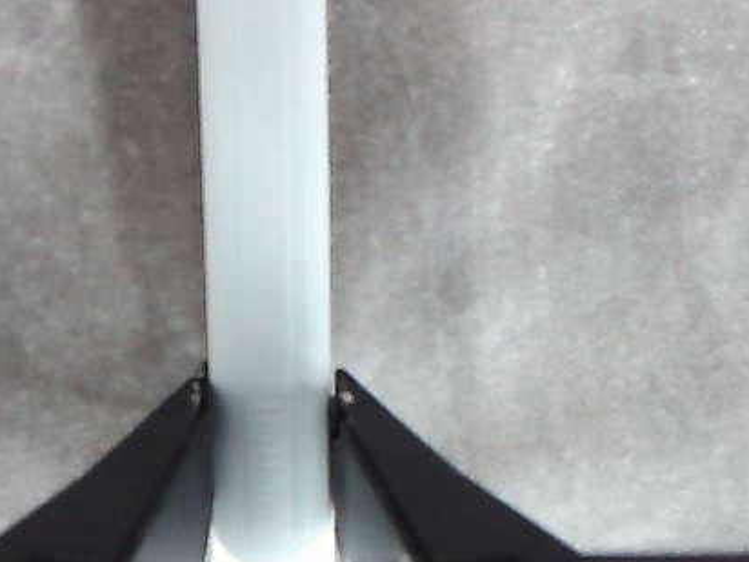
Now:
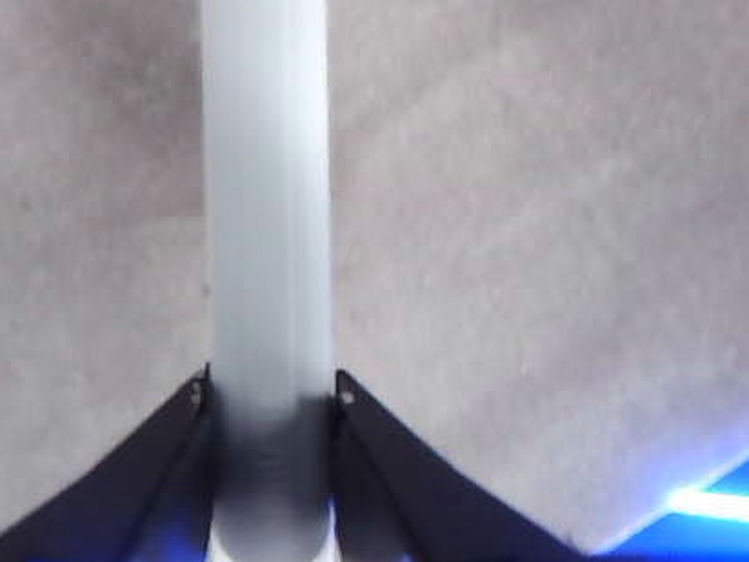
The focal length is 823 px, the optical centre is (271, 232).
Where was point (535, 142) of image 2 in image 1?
[713, 399]
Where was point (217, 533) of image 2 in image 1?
moved
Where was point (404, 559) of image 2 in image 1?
on the gripper
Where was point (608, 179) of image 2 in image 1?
out of view
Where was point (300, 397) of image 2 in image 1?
moved
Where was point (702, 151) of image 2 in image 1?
out of view
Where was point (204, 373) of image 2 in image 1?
on the gripper
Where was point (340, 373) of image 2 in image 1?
on the gripper
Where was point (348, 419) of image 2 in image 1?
on the gripper
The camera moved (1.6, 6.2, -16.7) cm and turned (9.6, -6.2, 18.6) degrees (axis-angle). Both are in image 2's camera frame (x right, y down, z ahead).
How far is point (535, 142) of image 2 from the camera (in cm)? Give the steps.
Match in image 1: (713, 399)
Lens distortion: small
Without the rotation = (713, 399) rotated by (-9.6, 6.2, -18.6) degrees = (911, 379)
Shift in x = 911 − 535 = 376 px
Pixels from centre = 911 − 271 = 640 px
Depth = (focal length × move right − pixels from centre × move ahead) / shift = (823 × 1.6 − 640 × (-16.7)) / 376 = (1316.8 − (-10688)) / 376 = 12004.8 / 376 = 31.9 cm
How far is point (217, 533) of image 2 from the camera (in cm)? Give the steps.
Match in image 1: it moved, so can't triangulate
Depth ≈ 11.8 cm
